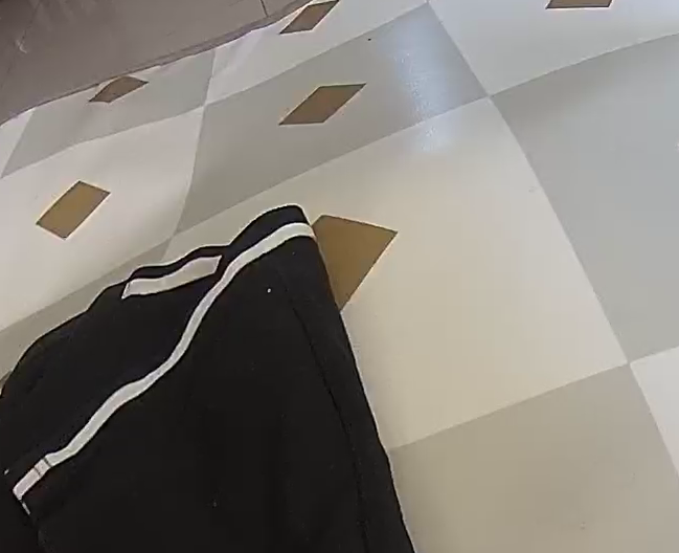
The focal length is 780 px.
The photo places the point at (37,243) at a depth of 484 mm.
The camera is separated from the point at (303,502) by 220 mm.
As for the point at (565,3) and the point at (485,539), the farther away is the point at (565,3).
